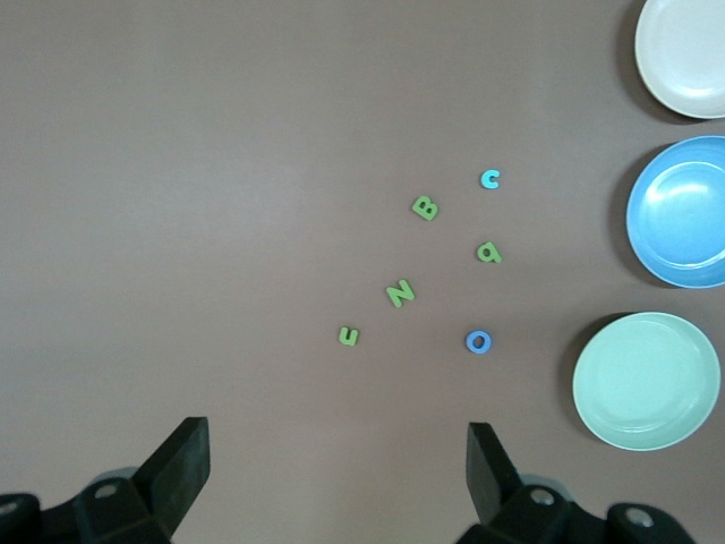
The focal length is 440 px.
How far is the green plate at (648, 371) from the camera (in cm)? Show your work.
True size: about 19.5 cm
Opposite edges: (646, 313), (646, 450)
Size in pixels = 450 - 313 = 137 px
Distance from the camera = focal length * true size / size in pixels = 440 * 19.5 / 137 = 62.6 cm
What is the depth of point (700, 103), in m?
0.564
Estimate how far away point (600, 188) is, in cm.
59.1
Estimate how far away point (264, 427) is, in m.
0.647
